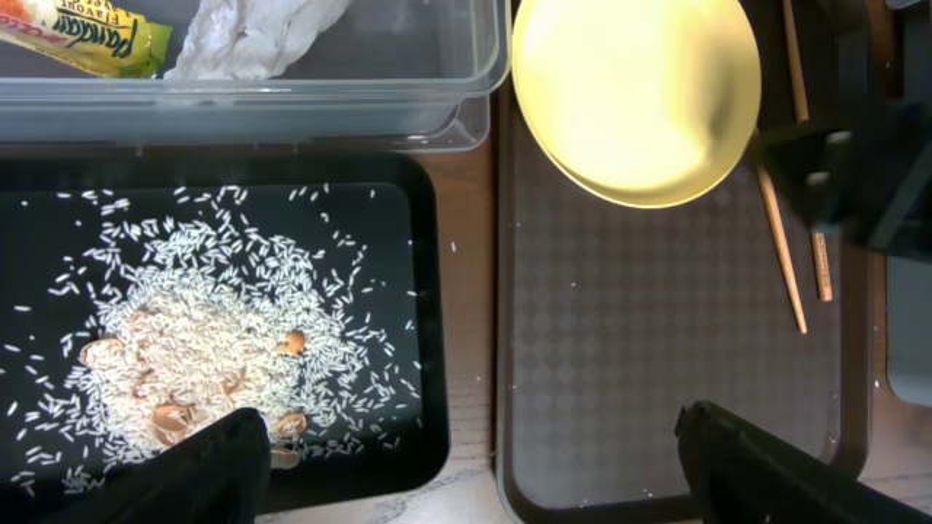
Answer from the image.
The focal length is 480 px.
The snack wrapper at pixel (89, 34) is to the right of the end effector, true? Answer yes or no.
No
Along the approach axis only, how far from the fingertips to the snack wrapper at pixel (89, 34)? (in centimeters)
20.0cm
